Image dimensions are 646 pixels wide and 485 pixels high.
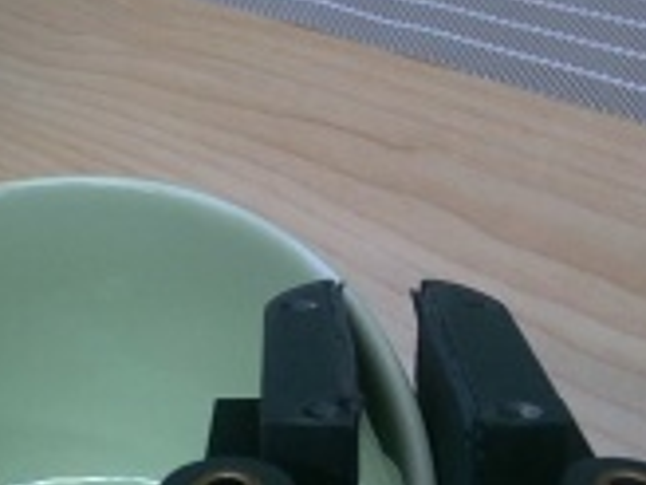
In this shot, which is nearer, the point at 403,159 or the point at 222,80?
the point at 403,159

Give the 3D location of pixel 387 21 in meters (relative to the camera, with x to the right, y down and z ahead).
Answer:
(0.022, -0.075, 0.300)

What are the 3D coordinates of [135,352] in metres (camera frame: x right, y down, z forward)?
(-0.037, 0.022, 0.169)

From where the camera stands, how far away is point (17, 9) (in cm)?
37.6

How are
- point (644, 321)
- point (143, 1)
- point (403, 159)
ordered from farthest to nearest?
point (143, 1)
point (403, 159)
point (644, 321)

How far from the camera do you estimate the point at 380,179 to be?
10.09 inches

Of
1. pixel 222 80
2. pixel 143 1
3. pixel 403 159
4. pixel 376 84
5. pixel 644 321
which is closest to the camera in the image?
pixel 644 321

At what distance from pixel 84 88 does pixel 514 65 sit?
159 millimetres

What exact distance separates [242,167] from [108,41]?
10.5 cm

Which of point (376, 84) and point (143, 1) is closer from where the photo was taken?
point (376, 84)

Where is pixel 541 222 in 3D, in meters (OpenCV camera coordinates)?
(0.059, -0.005, 0.232)

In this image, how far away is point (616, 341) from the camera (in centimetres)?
20.5

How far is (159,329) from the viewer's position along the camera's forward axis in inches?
6.55

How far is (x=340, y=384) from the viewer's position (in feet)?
0.272

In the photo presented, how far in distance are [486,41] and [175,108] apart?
10.8 centimetres

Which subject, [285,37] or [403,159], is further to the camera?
[285,37]

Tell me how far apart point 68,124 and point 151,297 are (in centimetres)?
17.0

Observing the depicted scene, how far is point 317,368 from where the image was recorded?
0.281 feet

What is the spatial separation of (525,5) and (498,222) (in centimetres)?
9.1

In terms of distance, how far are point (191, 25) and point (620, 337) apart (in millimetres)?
205

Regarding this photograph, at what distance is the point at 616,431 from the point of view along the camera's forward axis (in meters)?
0.191

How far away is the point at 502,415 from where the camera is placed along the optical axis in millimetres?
75

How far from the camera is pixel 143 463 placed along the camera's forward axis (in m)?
0.172
